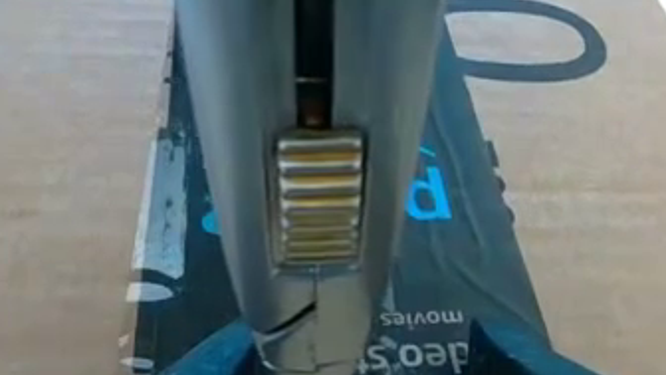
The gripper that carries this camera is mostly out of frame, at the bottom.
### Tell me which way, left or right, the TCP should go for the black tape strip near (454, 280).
Confirmed: right.

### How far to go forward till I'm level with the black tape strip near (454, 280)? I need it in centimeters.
1.3 centimeters or so.

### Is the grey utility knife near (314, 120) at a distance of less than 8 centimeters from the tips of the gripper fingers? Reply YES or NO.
YES

